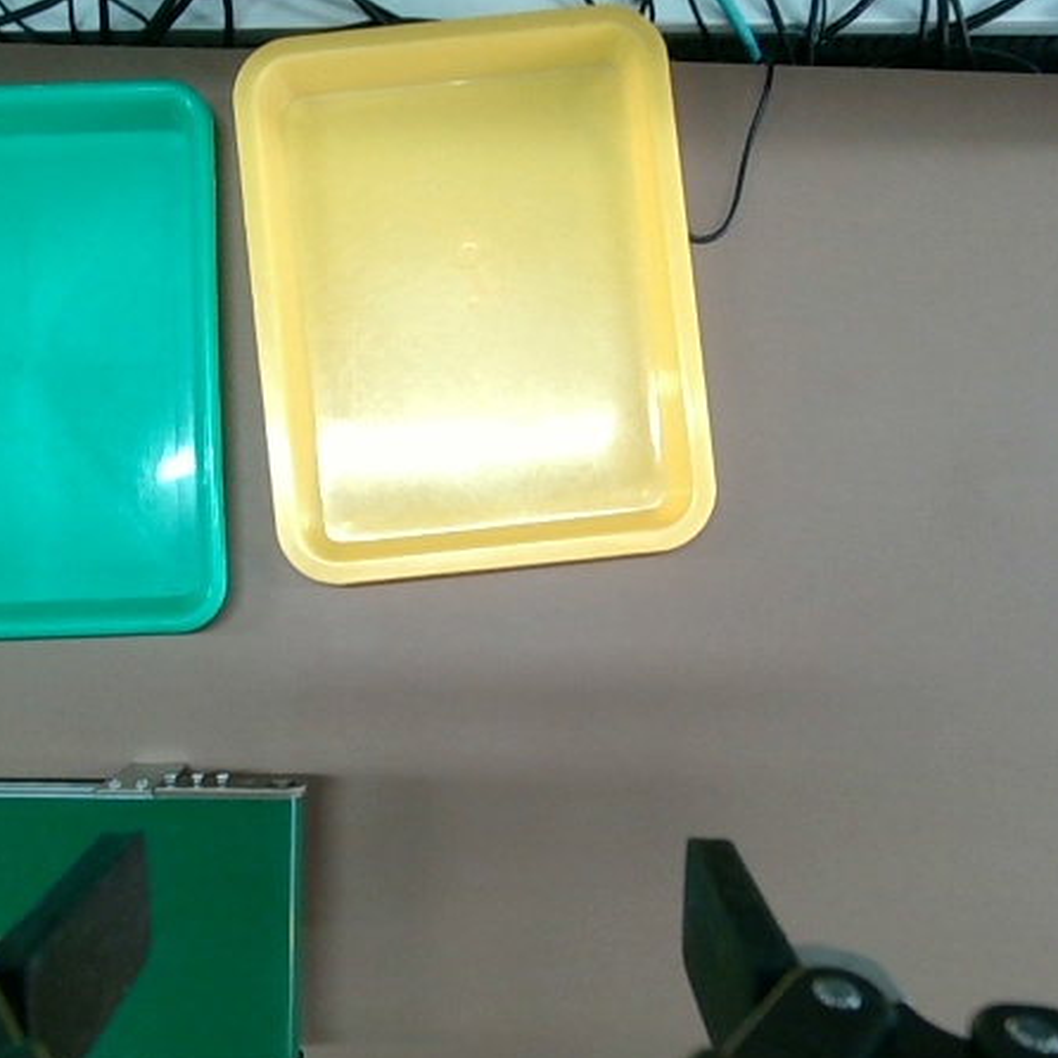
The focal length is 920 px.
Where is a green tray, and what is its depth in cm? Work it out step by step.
Position in the image: (10, 110)
Edge pixels: (2, 88), (19, 638)
Apparent size = sqrt((19 - 2)^2 + (638 - 88)^2) = 550 px
Real size: about 33.8 cm
Distance = focal length * real size / apparent size = 920 * 33.8 / 550 = 56.5 cm
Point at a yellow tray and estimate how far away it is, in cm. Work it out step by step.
Position in the image: (459, 41)
Edge pixels: (445, 21), (503, 568)
Apparent size = sqrt((503 - 445)^2 + (568 - 21)^2) = 550 px
Real size: about 33.2 cm
Distance = focal length * real size / apparent size = 920 * 33.2 / 550 = 55.5 cm
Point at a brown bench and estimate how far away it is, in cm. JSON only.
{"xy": [957, 428], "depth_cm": 57.9}
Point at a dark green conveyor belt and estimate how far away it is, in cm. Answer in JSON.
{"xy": [5, 900], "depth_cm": 50.2}
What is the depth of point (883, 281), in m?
0.580
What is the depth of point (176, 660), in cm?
57.2
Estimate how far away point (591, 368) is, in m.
0.578
